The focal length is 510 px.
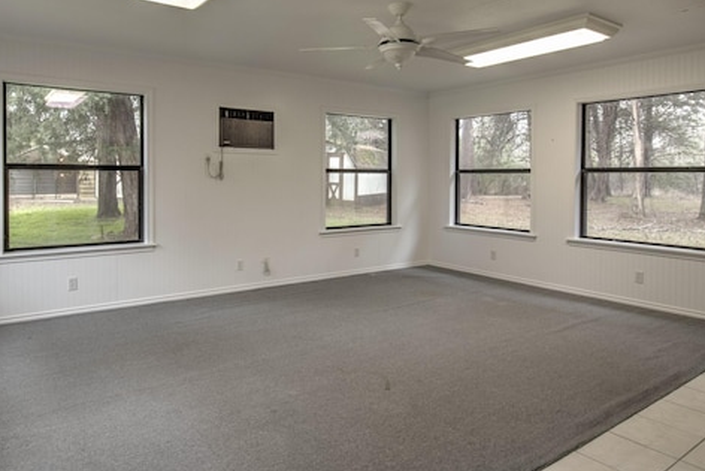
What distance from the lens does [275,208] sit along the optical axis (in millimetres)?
5840

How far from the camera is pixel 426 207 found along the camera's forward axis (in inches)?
293

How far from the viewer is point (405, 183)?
7.16 meters

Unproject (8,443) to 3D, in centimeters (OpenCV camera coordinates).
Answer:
(-166, 100, 238)

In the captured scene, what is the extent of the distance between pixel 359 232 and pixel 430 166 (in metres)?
1.52

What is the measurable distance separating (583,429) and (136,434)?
2.26 m

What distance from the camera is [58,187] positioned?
443 cm

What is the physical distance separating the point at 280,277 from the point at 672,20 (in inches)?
171

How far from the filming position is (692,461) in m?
2.57

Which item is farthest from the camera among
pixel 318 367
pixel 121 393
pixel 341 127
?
pixel 341 127

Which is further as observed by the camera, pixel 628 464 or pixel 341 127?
pixel 341 127

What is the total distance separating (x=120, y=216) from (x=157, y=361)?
1.94 metres

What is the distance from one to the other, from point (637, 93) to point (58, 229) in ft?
18.6

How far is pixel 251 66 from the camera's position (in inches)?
211

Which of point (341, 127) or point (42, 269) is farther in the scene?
point (341, 127)

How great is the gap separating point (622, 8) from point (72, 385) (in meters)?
4.46

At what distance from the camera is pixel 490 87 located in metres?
6.46

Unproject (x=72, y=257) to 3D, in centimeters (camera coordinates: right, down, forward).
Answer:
(-257, 21, 450)

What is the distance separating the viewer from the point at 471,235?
6.95 m

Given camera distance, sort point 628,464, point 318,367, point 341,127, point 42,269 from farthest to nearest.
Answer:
point 341,127, point 42,269, point 318,367, point 628,464

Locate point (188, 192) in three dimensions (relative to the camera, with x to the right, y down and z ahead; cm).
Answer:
(-170, -45, 514)

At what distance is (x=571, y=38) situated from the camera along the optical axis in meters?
4.11
